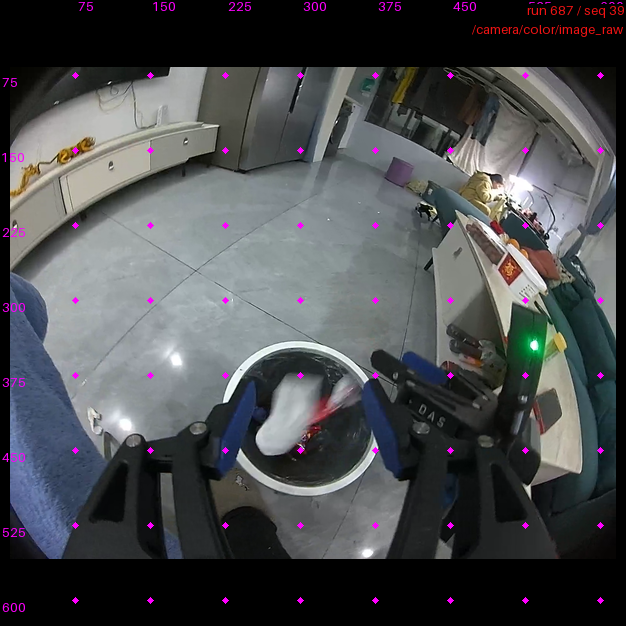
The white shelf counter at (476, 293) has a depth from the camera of 0.60 m.
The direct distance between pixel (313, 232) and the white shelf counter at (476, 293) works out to 0.81 m.
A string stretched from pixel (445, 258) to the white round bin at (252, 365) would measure 1.00 m.
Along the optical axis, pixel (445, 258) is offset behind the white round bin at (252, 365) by 0.58 m.
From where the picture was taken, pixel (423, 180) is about 2.66 m away.
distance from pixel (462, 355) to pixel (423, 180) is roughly 3.20 m
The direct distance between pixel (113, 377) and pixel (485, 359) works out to 1.20 m.
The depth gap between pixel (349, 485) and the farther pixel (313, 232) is 0.63 m.
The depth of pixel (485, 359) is 0.66 m.
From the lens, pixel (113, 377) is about 0.46 m away.
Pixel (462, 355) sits 0.66 m from the camera.
